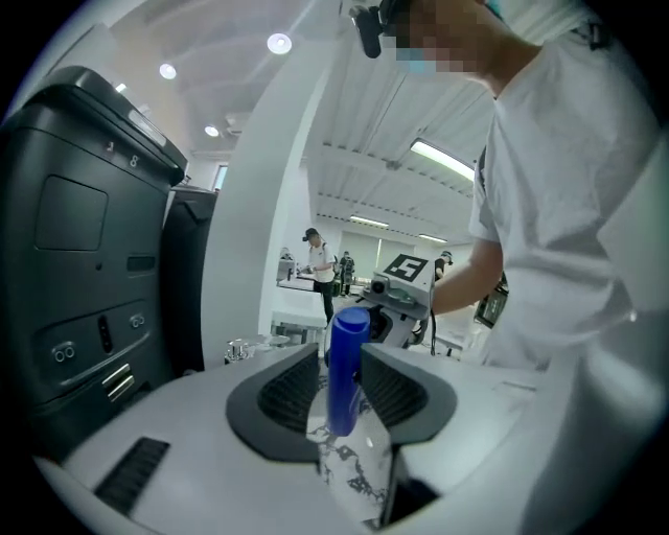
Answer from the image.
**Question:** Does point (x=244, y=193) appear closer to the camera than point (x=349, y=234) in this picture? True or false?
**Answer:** true

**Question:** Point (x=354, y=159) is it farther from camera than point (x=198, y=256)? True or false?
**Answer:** true

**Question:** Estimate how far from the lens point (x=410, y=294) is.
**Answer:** 8.0 in

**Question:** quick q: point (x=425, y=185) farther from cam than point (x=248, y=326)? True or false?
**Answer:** true

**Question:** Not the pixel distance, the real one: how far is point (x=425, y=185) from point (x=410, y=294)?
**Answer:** 123.2 in

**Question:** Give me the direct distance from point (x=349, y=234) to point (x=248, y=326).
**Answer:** 166.6 in

